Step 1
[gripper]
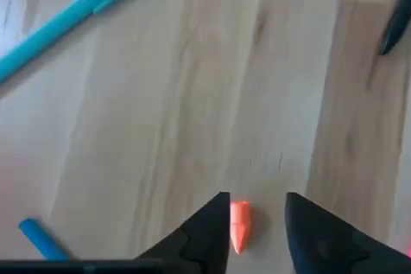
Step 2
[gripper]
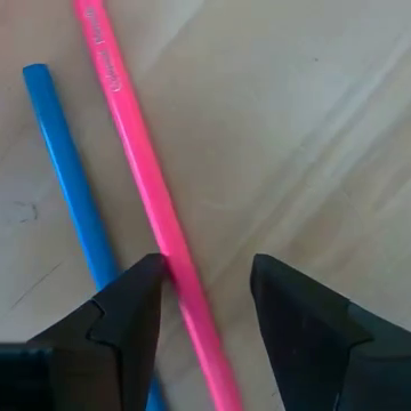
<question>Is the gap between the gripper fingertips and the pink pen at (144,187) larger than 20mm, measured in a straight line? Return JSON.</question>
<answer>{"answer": true}</answer>
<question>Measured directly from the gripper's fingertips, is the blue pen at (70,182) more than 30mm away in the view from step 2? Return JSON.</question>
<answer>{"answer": true}</answer>
